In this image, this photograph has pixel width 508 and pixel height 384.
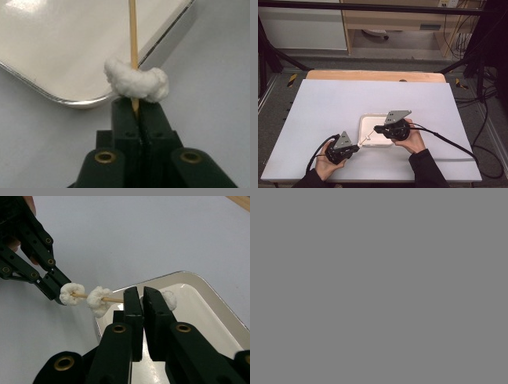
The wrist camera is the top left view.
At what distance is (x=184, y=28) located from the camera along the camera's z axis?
0.185m

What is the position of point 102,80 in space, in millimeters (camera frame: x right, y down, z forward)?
(-14, -8, 156)

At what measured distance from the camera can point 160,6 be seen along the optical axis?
0.193 m

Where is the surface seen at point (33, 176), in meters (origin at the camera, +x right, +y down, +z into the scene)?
(-0.047, 0.042, 0.124)

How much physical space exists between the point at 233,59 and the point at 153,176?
12.9cm

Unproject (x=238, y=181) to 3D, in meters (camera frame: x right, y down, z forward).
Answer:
(0.057, 0.044, 0.129)

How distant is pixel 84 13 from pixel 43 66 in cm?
5.5

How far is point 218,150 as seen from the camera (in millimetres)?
138

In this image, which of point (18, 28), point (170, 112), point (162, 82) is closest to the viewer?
point (162, 82)

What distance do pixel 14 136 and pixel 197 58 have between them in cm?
12.4

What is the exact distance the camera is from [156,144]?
0.227 feet

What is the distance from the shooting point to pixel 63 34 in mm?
174

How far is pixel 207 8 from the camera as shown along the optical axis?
0.648 ft

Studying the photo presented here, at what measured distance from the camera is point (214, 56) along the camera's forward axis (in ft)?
0.566

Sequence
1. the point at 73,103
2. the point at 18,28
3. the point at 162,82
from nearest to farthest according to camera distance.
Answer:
the point at 162,82
the point at 73,103
the point at 18,28

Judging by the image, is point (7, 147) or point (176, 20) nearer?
point (7, 147)

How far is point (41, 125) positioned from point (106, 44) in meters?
0.070

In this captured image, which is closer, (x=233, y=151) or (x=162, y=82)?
(x=162, y=82)

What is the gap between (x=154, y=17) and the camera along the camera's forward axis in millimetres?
186

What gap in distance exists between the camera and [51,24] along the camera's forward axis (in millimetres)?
178

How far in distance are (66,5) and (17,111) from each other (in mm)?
93

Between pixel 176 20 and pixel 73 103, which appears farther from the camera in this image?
pixel 176 20

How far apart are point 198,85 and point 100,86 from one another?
6.1 cm
